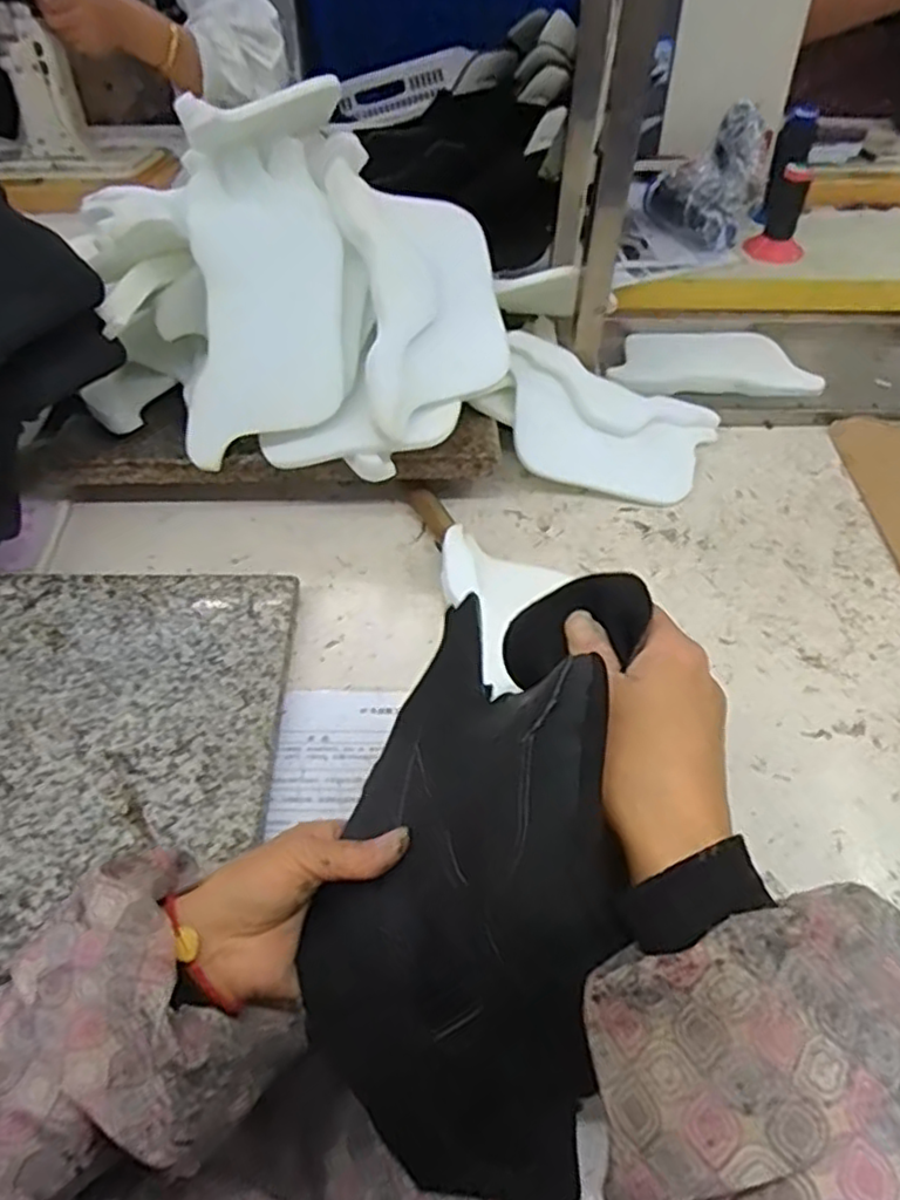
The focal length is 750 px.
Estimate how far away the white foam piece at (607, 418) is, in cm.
71.1
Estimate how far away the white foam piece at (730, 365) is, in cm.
84.4
